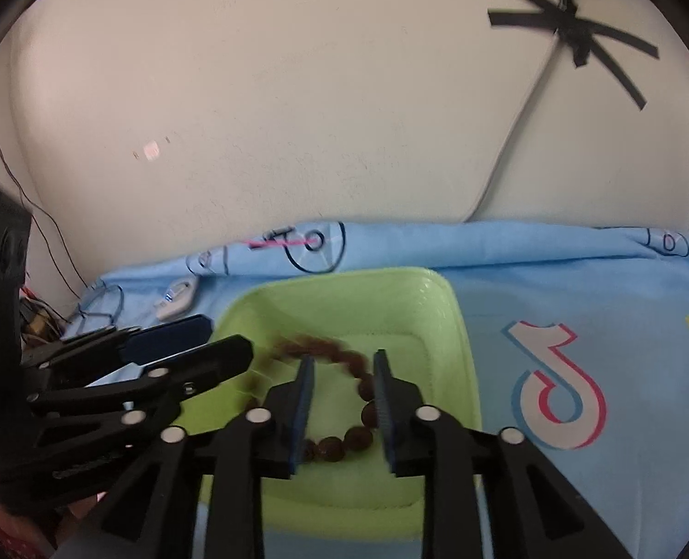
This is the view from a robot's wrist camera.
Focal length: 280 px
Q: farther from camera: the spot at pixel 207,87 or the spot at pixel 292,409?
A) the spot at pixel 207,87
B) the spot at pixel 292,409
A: A) the spot at pixel 207,87
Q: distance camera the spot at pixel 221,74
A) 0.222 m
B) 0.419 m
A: A) 0.222 m
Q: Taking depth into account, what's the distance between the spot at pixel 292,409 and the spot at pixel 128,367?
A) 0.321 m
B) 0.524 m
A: A) 0.321 m
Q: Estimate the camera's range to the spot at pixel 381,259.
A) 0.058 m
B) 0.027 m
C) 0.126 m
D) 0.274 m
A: D) 0.274 m
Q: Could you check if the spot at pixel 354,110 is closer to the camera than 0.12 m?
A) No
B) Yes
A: A) No
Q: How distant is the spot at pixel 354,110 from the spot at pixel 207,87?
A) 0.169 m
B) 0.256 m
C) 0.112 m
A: A) 0.169 m
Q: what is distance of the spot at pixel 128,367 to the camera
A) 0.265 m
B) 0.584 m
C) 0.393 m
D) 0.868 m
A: A) 0.265 m
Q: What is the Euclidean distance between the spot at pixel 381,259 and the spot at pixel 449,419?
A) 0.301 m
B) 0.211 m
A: B) 0.211 m
